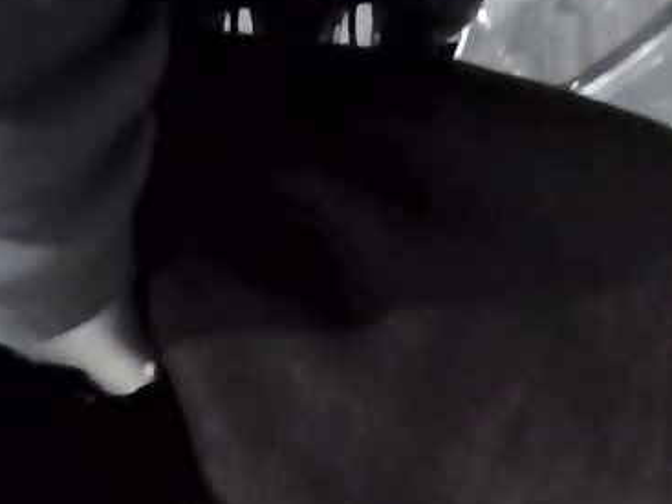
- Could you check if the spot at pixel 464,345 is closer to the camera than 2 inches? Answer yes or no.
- no
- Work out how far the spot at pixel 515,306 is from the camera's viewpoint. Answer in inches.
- 3.7 inches
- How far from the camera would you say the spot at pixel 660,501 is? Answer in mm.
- 89 millimetres
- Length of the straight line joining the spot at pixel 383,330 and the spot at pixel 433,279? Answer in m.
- 0.012 metres
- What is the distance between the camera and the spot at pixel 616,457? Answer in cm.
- 9.0 centimetres
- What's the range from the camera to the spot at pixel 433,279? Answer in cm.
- 9.1 centimetres
